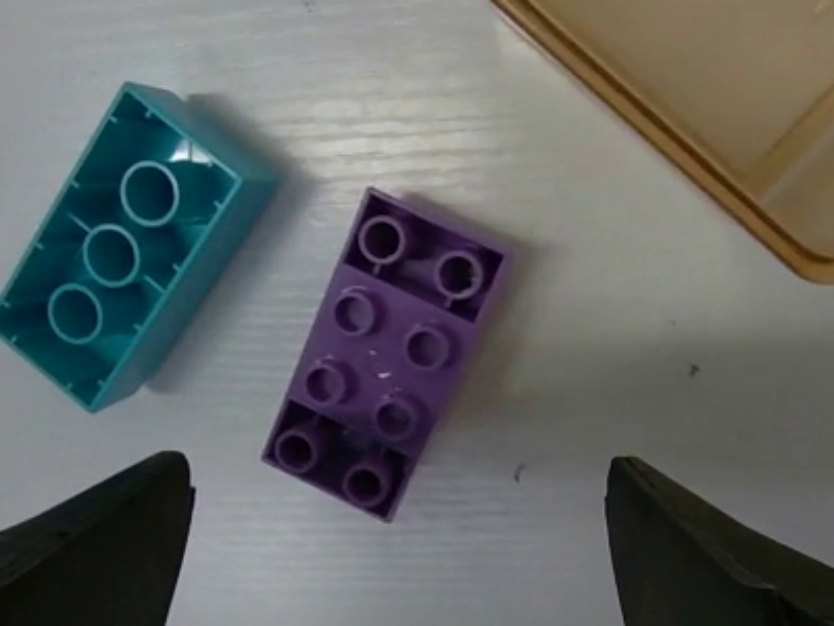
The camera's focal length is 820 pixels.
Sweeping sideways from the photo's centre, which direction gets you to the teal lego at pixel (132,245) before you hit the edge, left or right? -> left
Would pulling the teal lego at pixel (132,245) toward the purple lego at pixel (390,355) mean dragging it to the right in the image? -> yes
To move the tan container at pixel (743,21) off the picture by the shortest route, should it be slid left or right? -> right
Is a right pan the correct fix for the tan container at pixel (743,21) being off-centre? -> yes
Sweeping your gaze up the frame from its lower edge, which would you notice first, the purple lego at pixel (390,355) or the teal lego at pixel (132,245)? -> the purple lego
